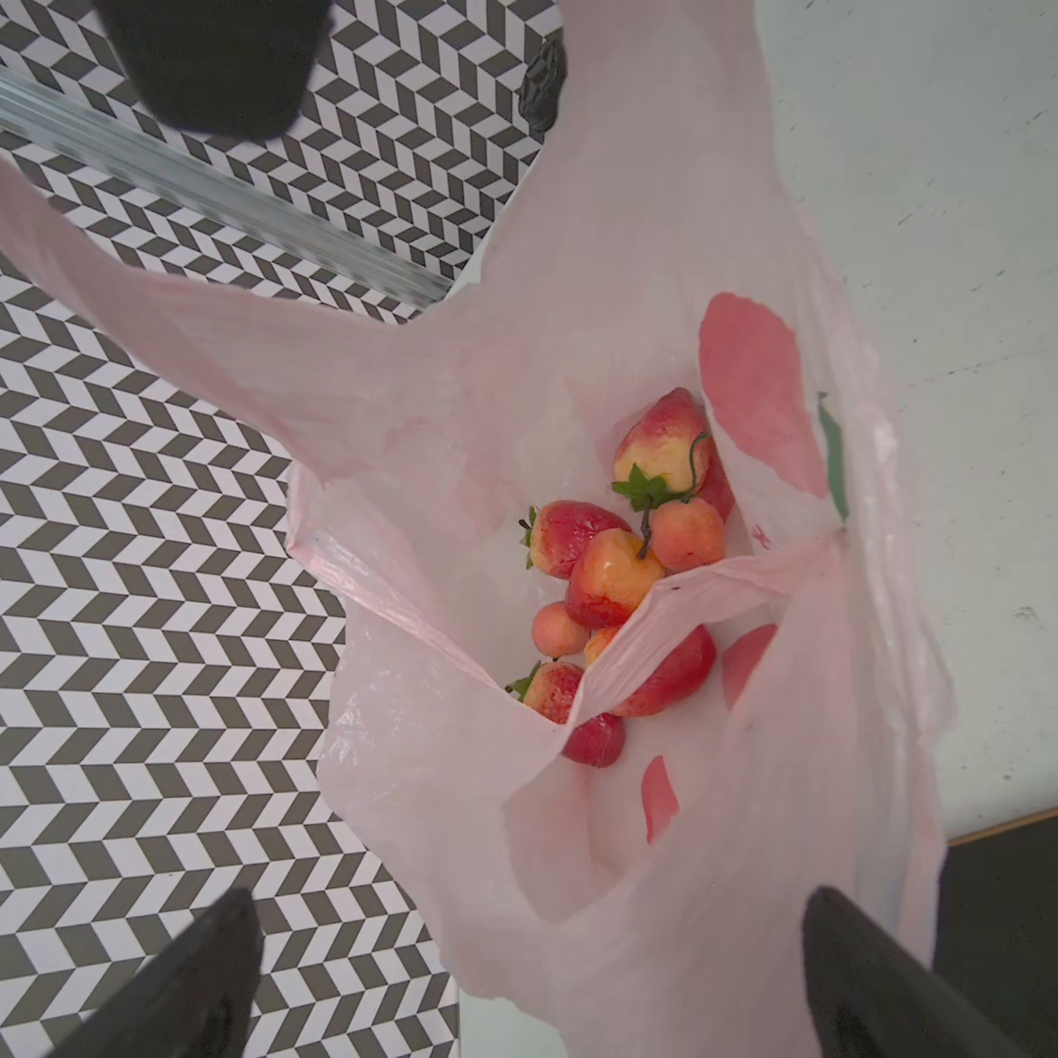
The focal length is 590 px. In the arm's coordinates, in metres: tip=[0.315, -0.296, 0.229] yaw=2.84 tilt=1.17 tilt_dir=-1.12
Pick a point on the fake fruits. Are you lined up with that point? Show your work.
Fake fruits: pixel (608, 567)
Where the gripper would land if it went straight down: (1015, 818)
Error right in the picture ~ -0.134 m
Error up in the picture ~ 0.107 m
Picture right, in the arm's axes = (cos(yaw), sin(yaw)) = (cos(2.84), sin(2.84)) = (-0.955, 0.297)
Picture up, in the arm's axes = (-sin(yaw), cos(yaw)) = (-0.297, -0.955)
Move = error right * picture right + error up * picture up = -0.134 * (-0.955, 0.297) + 0.107 * (-0.297, -0.955) = (0.096, -0.142) m
Target = tip + move = (0.315, -0.296) + (0.096, -0.142) = (0.411, -0.438) m
Distance to move = sqrt(0.096**2 + (-0.142)**2) = 0.171 m
Lined up (within 0.02 m)? 0.171 >= 0.02, so no
